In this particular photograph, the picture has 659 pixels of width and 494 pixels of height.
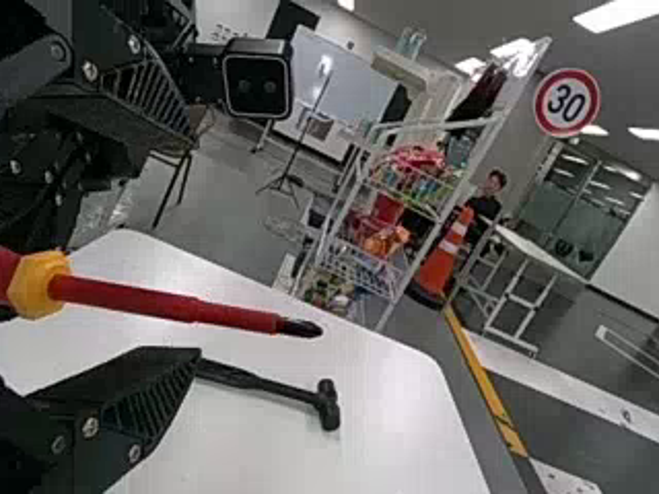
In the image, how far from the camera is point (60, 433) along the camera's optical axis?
11.2 centimetres

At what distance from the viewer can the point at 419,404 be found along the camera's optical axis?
64.2cm

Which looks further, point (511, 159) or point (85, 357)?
point (511, 159)

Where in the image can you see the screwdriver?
(167, 303)

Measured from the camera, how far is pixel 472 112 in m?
1.225

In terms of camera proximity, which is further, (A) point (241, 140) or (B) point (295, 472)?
(A) point (241, 140)

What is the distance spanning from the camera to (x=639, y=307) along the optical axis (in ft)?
21.616

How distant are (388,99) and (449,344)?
3802 mm

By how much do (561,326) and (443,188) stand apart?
4.244 meters

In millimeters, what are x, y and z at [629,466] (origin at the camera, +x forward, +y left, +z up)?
(2349, -1640, -1204)

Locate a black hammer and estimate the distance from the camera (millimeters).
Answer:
(260, 383), 510 millimeters

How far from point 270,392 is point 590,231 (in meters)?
7.115

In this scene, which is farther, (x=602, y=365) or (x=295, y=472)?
(x=602, y=365)

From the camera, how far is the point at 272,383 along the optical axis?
516 mm

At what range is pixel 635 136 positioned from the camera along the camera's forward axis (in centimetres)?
568.7

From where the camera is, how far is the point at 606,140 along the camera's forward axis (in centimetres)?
612.4

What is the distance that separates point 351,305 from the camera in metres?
1.482

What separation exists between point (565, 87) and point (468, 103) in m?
2.084

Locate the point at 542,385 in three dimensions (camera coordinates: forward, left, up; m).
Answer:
(2.904, -1.422, -0.929)
